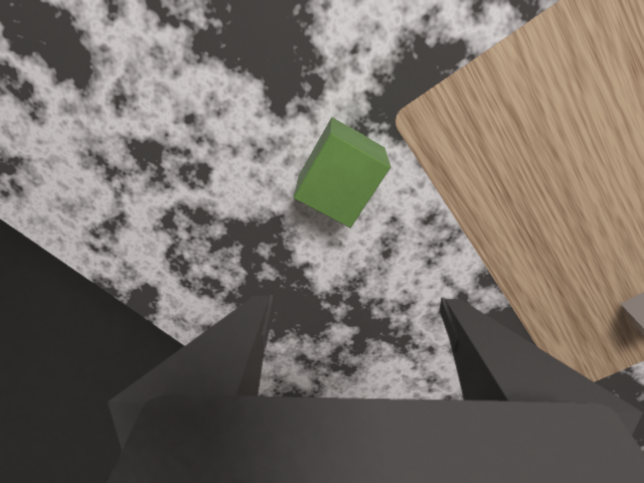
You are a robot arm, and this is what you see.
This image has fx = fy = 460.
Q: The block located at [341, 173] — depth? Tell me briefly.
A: It's roughly 274mm from the lens.
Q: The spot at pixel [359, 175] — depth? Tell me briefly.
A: It's roughly 274mm from the lens.
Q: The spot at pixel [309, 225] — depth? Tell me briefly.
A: It's roughly 340mm from the lens.
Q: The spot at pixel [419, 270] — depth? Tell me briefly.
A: It's roughly 354mm from the lens.
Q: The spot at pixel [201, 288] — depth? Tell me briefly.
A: It's roughly 369mm from the lens.
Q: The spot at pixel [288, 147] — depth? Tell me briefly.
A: It's roughly 313mm from the lens.
